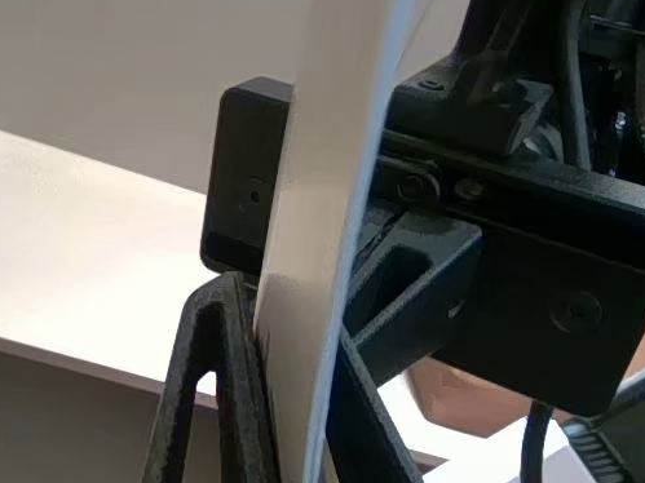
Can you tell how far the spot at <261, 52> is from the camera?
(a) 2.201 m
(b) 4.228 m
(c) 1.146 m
(c)
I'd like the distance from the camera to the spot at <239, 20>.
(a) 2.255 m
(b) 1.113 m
(b)
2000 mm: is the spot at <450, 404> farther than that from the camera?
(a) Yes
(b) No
(b)
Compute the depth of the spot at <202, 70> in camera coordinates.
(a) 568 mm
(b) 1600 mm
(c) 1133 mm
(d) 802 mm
(c)
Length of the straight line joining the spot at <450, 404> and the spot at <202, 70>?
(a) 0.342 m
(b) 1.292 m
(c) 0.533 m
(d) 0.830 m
(c)
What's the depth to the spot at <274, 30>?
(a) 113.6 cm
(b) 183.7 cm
(a)
